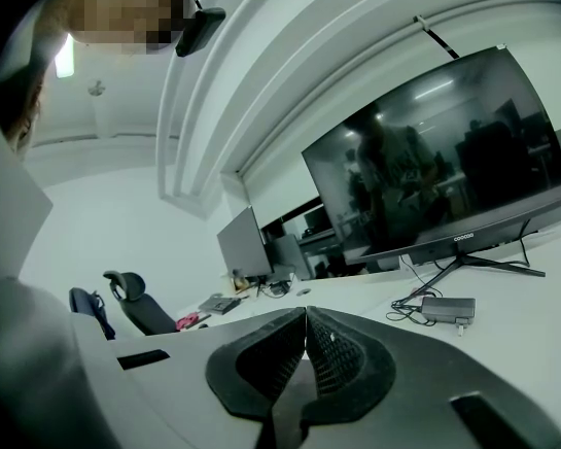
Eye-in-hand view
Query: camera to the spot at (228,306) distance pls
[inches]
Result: 29in
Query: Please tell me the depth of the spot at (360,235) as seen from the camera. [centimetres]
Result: 36cm
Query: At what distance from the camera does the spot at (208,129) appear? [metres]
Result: 1.13m
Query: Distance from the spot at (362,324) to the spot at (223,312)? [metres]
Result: 0.82m
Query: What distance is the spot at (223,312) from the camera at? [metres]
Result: 0.71m
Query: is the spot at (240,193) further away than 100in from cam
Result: no
